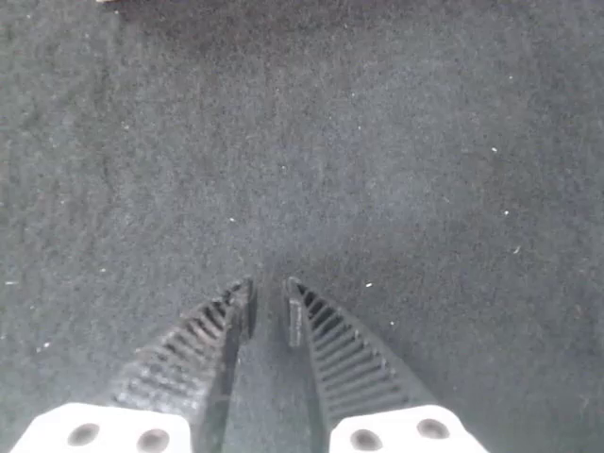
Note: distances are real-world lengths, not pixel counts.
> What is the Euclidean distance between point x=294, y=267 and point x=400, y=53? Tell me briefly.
Roughly 85 millimetres in a straight line.
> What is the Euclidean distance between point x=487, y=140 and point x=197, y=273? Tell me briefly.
Roughly 111 millimetres in a straight line.
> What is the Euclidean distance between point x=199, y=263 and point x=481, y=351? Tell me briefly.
Roughly 100 millimetres in a straight line.
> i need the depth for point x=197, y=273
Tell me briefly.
Estimated at 149 millimetres.
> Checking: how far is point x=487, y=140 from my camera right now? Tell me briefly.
Roughly 150 millimetres.
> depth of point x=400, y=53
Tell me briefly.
Approximately 153 millimetres.
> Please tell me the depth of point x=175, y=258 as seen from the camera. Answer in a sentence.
The depth is 150 millimetres.
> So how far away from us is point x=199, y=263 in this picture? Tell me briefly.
150 millimetres from the camera.
